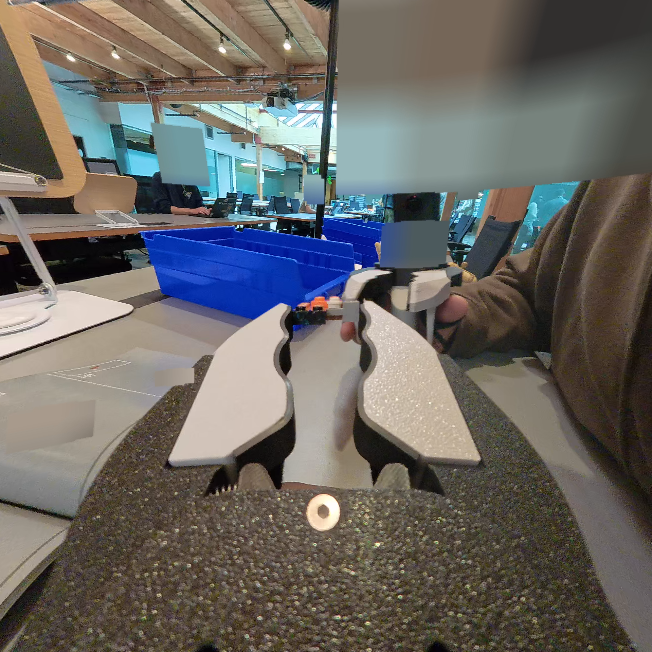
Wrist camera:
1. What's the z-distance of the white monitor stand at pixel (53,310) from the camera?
37.2 cm
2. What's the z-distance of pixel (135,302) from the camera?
43.4 cm
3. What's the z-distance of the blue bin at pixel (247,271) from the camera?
37.4 cm
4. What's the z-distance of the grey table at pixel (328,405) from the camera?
25.4 cm
